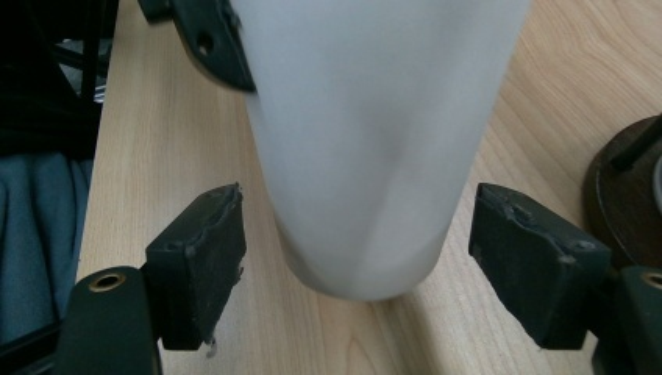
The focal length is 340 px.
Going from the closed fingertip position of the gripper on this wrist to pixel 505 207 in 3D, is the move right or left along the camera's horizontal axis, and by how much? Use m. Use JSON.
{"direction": "right", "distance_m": 0.034}

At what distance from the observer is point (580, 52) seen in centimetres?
20.2

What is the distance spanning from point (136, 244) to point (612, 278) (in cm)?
18.9

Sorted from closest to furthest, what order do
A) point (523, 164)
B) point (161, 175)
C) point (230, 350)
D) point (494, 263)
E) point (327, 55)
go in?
point (327, 55) → point (494, 263) → point (230, 350) → point (523, 164) → point (161, 175)

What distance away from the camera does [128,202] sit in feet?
0.614

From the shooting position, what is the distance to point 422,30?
5.9 cm

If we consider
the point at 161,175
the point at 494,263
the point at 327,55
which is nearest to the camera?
the point at 327,55

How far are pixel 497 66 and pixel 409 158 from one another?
26 millimetres

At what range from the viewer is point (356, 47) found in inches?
2.38

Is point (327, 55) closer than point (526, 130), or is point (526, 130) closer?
point (327, 55)

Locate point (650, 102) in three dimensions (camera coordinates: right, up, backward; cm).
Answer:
(17.0, 4.5, -17.9)

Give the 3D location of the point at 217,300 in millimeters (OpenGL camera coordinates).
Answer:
(-26, -26, -79)

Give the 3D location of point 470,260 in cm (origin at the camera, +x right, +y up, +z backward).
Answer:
(6.2, -3.2, -15.0)

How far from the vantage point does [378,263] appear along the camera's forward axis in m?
0.097

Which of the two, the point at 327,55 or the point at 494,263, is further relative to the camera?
the point at 494,263

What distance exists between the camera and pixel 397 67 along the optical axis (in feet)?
0.206

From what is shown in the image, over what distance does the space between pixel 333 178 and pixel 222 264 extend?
3.4 cm

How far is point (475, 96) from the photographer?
2.82 inches

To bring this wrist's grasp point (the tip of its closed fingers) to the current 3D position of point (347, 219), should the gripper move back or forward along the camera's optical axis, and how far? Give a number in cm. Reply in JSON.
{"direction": "back", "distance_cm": 2.5}

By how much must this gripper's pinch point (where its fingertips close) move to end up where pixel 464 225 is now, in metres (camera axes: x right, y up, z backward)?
(0.054, -0.011, -0.046)

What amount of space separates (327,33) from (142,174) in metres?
0.175

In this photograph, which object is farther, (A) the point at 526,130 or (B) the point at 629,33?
(B) the point at 629,33

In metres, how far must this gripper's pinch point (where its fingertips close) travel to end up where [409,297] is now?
0.058

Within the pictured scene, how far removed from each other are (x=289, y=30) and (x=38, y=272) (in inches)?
7.55

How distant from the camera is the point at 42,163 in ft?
0.744

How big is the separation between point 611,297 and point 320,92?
6.7cm

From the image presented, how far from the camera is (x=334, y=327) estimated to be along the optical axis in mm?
143
